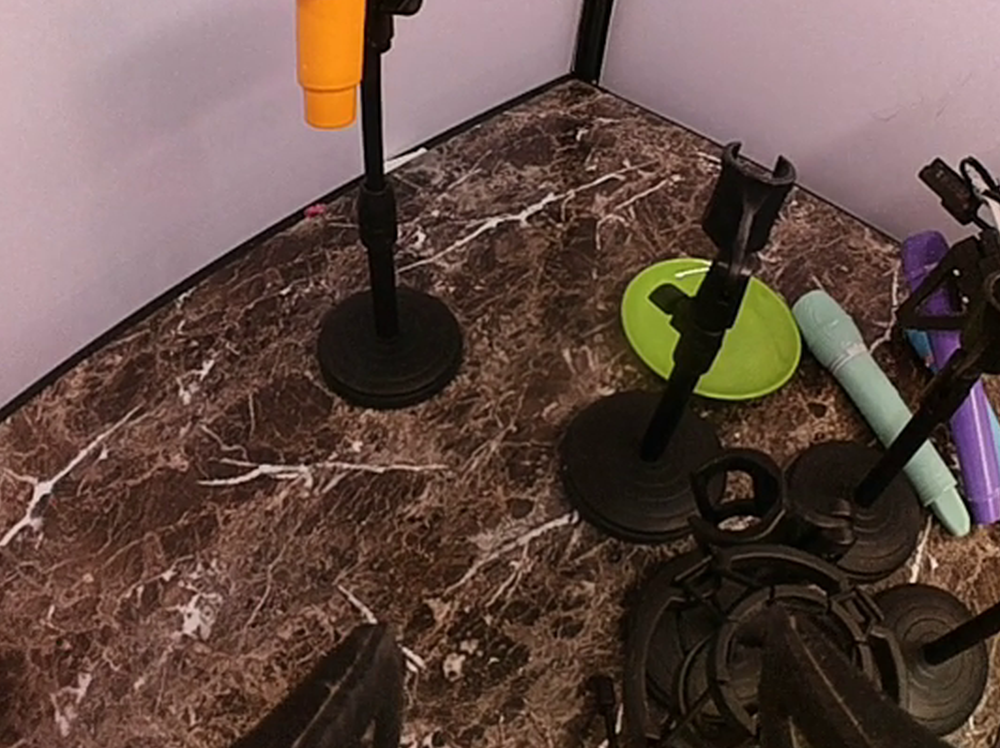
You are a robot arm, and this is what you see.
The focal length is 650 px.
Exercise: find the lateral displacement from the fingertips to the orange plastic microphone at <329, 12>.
Close to 10.4 centimeters left.
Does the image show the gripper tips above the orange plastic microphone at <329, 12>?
No.
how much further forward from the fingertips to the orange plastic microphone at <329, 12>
It's 20.7 centimeters.
